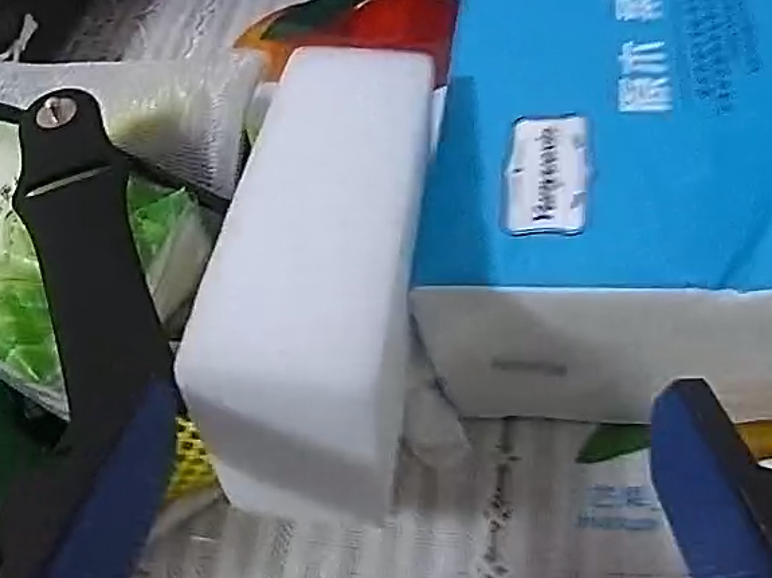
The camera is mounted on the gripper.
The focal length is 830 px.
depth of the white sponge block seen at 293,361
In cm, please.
11.5 cm from the camera.
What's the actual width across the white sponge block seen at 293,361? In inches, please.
Somewhere near 1.2 in.
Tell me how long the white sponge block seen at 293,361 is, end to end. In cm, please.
I'd say 8.9 cm.
